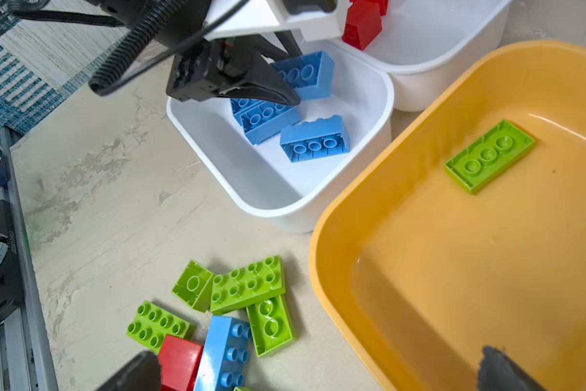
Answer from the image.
A bar sliding in from the left side of the image would reach which one last, the green brick at (504, 145) or the blue brick at (225, 354)?
the green brick
Is it true that the yellow-orange plastic tub at (549, 267) is anywhere but the right half of the image?
no
Would denying that the green brick at (504, 145) is to the right of the blue brick at (225, 354) be a mistake?
yes
Is a left pan the correct fix for the yellow-orange plastic tub at (549, 267) being off-centre?
no
Treating the image as a 2D array with row 0 at the bottom, is the blue brick at (225, 354) in a lower-numbered row than the green brick at (504, 145)?
yes
